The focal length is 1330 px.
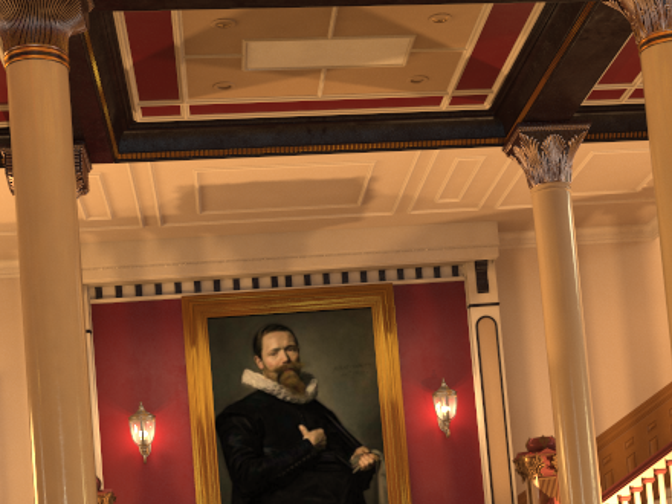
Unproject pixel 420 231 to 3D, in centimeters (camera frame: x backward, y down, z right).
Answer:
(-1629, -24, 102)

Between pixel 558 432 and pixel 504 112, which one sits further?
pixel 504 112

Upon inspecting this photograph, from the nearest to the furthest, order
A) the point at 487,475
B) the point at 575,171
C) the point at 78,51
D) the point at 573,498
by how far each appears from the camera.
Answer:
the point at 78,51, the point at 573,498, the point at 575,171, the point at 487,475

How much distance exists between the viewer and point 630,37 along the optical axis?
10.9m

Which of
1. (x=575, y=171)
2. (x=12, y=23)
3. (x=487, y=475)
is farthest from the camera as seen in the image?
(x=487, y=475)

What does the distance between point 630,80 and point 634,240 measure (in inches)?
223

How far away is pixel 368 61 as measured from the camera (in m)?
11.0

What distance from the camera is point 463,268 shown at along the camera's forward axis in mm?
16642

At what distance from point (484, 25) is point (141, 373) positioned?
7219 mm

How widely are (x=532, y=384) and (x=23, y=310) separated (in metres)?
9.67

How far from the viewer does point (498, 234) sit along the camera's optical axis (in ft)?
55.7

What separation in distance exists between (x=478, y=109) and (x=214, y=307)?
5.25m

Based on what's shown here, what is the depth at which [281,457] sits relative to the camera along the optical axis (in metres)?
15.8

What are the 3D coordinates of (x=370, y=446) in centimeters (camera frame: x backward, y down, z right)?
(-1596, 234, 43)

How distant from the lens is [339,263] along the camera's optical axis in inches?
635

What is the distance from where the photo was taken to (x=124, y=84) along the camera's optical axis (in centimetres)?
1105

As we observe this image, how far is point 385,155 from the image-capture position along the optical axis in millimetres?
13653

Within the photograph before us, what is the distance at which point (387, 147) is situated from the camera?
480 inches

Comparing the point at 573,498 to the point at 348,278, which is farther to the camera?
the point at 348,278

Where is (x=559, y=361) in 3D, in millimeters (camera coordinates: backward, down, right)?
(-11392, 933, 1942)

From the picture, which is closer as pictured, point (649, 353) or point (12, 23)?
point (12, 23)

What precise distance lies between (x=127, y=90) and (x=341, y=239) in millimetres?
5387

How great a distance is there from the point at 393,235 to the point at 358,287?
2.52 feet
